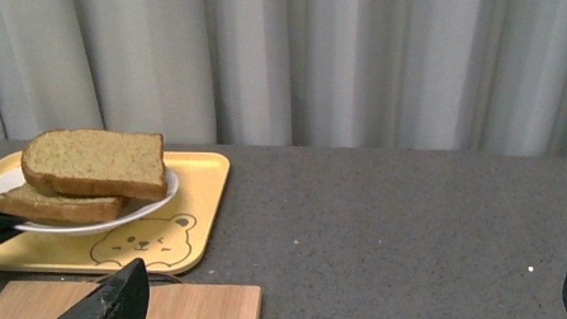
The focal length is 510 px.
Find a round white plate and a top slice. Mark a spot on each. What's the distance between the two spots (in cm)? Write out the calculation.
Round white plate: at (138, 209), depth ≈ 53.8 cm
Top slice: at (67, 162), depth ≈ 52.6 cm
Gap in the image plane ≈ 8.7 cm
Depth gap = 53.8 − 52.6 = 1.2 cm
Distance = √(gap in the image plane² + depth gap²) = √(8.7² + 1.2²) = 8.8 cm
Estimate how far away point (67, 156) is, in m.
0.531
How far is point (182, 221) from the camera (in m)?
0.572
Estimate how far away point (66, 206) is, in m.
0.492
